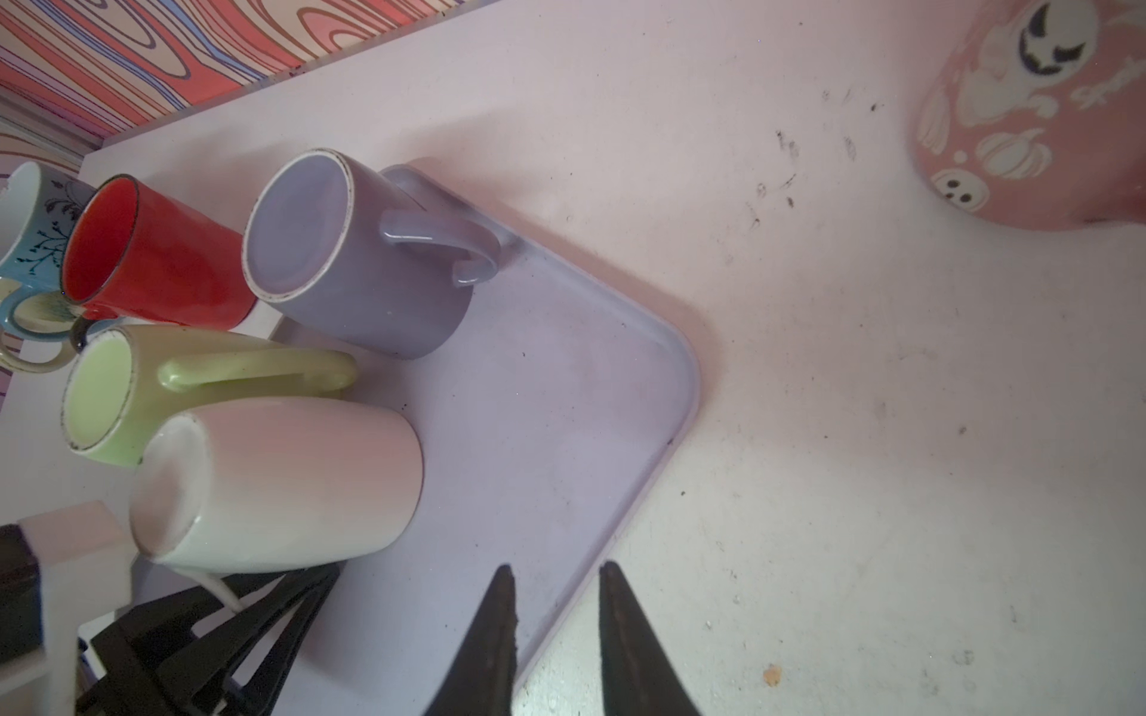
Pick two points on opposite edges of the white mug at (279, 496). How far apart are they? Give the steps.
Actual size ≈ 8.0 cm
Opposite edges: (237, 400), (309, 566)
Size in pixels = √((309 − 237)² + (566 − 400)²) = 181 px
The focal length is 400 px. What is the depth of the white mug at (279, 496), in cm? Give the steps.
Distance from the camera = focal length × actual size ÷ size in pixels = 400 × 8.0 ÷ 181 = 17.7 cm
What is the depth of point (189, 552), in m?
0.152
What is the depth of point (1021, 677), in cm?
13.5
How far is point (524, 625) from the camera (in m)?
0.196
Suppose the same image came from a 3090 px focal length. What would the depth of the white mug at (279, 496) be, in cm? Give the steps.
Distance from the camera = focal length × actual size ÷ size in pixels = 3090 × 8.0 ÷ 181 = 136.6 cm
